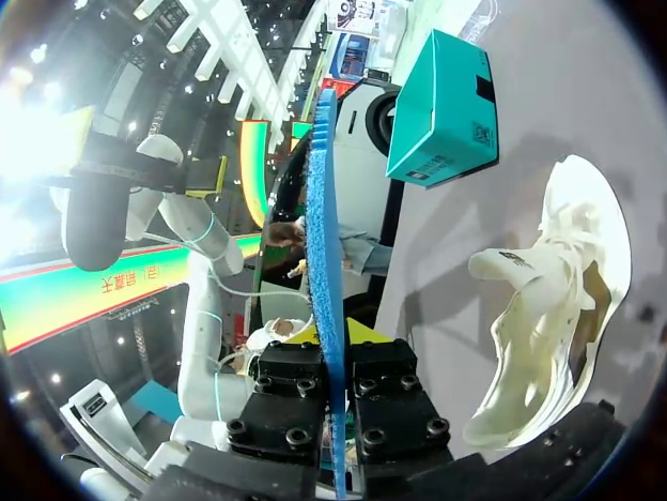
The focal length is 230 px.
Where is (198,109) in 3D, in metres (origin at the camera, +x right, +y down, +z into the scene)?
(-3.645, -3.671, 4.376)

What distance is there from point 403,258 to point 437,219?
0.874 feet

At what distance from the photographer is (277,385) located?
0.073m

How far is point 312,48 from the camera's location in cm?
537.1

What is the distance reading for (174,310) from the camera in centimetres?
510.7

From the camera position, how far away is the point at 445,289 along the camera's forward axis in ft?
1.489

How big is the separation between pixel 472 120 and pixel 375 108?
8.591 feet

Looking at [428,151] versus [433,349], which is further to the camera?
[433,349]

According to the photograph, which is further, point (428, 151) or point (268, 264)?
point (268, 264)

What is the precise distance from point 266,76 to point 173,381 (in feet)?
32.525

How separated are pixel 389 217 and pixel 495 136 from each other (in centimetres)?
234.8

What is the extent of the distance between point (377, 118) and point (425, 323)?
2.684 meters

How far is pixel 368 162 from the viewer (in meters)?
2.507

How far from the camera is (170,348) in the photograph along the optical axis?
4.767 metres

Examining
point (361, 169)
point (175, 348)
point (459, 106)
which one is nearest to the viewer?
point (459, 106)

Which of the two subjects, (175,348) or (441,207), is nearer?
(441,207)

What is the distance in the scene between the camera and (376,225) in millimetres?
2604

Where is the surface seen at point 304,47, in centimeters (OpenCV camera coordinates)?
(-102.9, -669.7, 524.0)

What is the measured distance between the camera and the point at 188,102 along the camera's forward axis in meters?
3.985

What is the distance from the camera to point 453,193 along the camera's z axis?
0.475 m

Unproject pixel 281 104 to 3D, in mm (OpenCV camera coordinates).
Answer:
(-1655, -4539, 5908)

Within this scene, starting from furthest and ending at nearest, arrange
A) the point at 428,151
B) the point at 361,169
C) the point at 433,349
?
the point at 361,169 > the point at 433,349 > the point at 428,151

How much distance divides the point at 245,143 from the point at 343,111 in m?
4.539
